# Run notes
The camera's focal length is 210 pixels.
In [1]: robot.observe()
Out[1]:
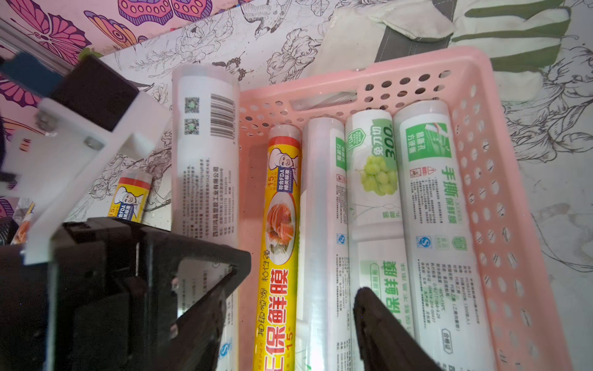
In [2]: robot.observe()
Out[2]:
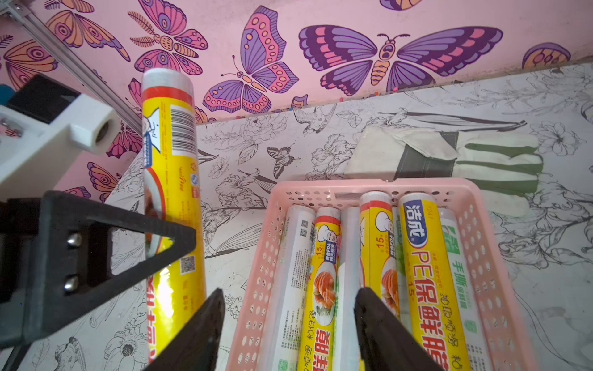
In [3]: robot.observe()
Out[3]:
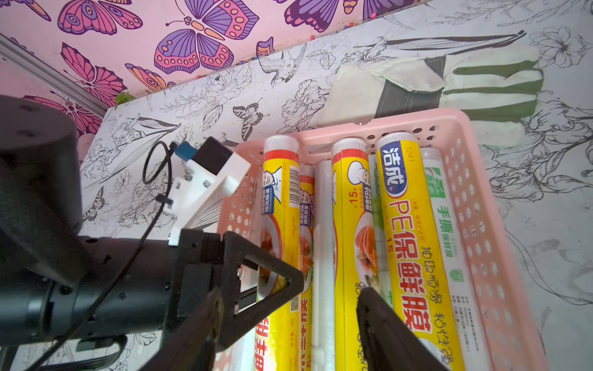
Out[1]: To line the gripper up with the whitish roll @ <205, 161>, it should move five centimetres to the left and four centimetres up.
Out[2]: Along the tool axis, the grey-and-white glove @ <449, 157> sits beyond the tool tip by twenty-five centimetres.
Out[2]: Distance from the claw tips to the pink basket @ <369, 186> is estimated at twenty-one centimetres.
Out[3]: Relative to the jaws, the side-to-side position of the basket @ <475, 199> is fifteen centimetres to the right.
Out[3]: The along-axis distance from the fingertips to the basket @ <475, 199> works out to nine centimetres.
